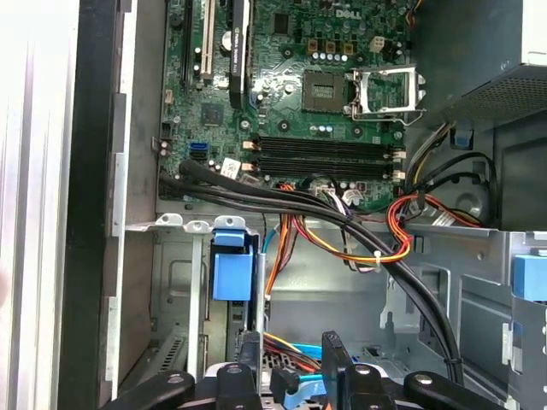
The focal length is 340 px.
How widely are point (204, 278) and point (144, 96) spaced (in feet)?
0.56

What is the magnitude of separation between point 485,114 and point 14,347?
0.51 meters

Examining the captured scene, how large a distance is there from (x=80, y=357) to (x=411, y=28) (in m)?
0.40

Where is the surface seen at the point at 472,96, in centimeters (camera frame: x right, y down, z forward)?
(15.7, -8.9, 26.5)

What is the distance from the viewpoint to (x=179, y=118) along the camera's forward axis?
0.33m

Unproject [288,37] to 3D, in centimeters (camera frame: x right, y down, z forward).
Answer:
(1.5, -17.4, 34.1)

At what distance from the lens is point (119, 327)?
179 mm

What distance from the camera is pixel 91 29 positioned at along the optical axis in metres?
0.17

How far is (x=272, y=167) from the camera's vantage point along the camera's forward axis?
33.0 centimetres

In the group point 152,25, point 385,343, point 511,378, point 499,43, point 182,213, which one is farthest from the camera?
point 385,343

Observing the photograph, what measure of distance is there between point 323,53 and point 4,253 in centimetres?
37.5

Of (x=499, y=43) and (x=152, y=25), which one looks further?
(x=152, y=25)

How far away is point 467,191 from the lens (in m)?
0.36

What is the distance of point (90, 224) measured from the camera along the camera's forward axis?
0.559 ft

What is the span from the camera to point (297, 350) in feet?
0.77

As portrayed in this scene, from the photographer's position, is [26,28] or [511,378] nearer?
[511,378]

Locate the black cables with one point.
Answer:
(299, 200)

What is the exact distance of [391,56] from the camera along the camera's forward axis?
0.35 metres
